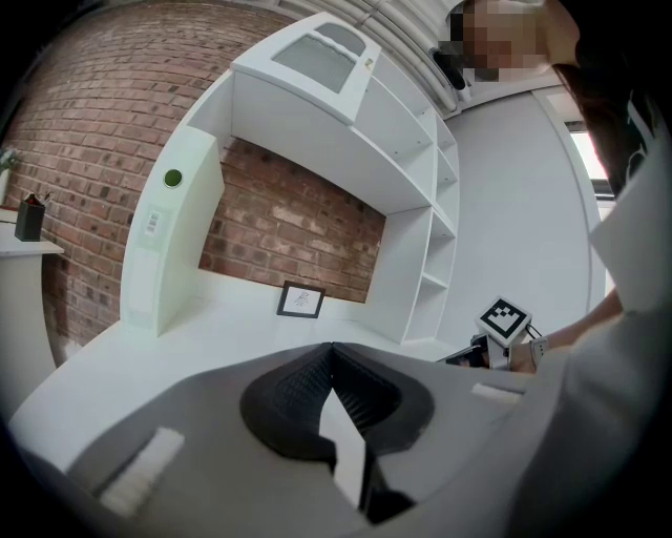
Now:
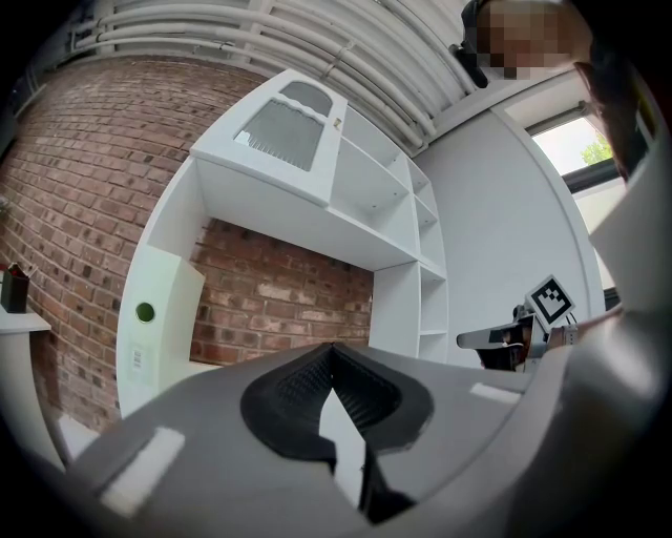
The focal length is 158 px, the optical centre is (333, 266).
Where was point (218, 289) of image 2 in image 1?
[234, 205]
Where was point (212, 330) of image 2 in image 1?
[224, 244]
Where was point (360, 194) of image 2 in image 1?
[383, 138]
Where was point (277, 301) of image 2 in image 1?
[289, 224]
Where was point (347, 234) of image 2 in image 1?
[366, 162]
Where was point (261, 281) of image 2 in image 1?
[277, 203]
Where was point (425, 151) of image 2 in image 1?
[457, 116]
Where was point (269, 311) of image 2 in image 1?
[280, 233]
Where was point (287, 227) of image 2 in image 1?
[309, 148]
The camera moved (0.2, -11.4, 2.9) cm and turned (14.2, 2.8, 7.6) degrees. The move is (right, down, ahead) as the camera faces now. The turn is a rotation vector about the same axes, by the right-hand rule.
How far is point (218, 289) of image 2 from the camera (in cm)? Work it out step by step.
In image 1: (234, 205)
Lens distortion: too large to triangulate
Depth by eye ~ 44.9 cm
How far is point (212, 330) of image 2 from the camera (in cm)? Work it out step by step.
In image 1: (224, 244)
Lens distortion: too large to triangulate
Depth by eye ~ 41.3 cm
